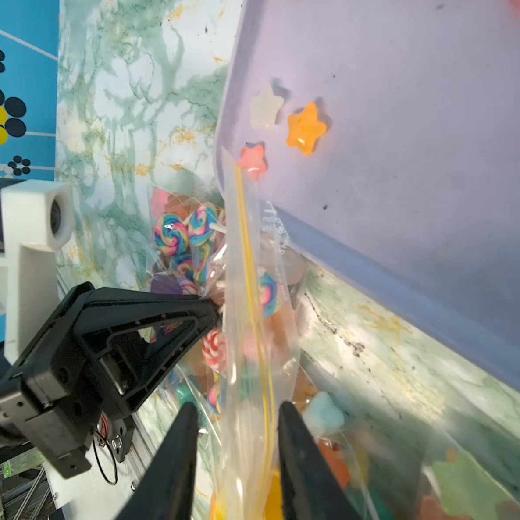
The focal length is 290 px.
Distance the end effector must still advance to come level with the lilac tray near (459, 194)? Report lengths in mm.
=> 45 millimetres
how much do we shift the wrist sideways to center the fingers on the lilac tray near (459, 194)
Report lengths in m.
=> 0.085 metres right
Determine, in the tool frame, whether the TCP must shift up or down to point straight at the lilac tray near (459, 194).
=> up
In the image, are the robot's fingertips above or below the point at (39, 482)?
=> above
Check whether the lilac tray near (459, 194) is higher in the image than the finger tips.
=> yes
